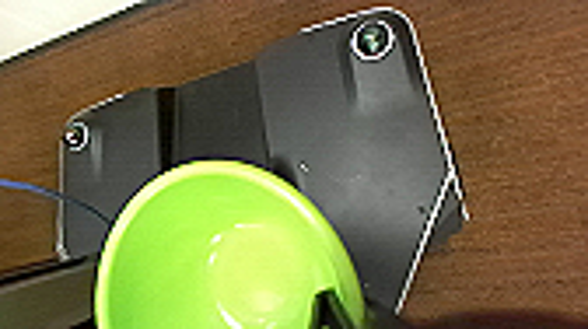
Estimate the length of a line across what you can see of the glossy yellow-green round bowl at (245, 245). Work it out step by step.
True span ≈ 10.5 cm
Edge pixels: (106, 245), (341, 245)
Apparent span = 341 − 106 = 235 px
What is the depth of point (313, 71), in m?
0.450
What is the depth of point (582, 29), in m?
0.514
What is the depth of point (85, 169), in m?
0.581
